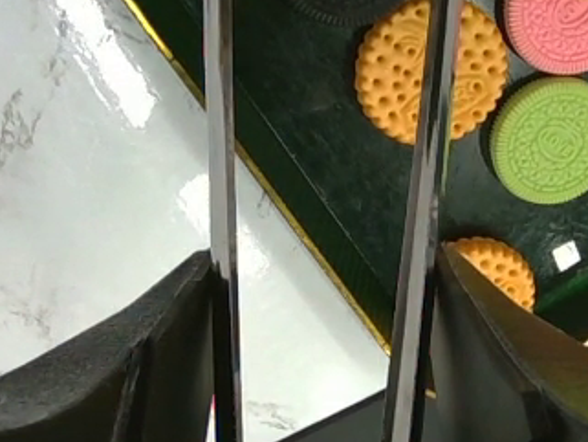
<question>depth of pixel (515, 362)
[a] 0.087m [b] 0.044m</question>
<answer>a</answer>
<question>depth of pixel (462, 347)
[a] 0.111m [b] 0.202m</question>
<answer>a</answer>
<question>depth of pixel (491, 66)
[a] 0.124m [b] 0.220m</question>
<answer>b</answer>
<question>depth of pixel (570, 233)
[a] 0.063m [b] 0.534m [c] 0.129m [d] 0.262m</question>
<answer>d</answer>
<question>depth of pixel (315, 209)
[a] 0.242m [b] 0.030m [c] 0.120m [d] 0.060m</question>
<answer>a</answer>
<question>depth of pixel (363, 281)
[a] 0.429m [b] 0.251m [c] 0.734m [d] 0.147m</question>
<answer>b</answer>
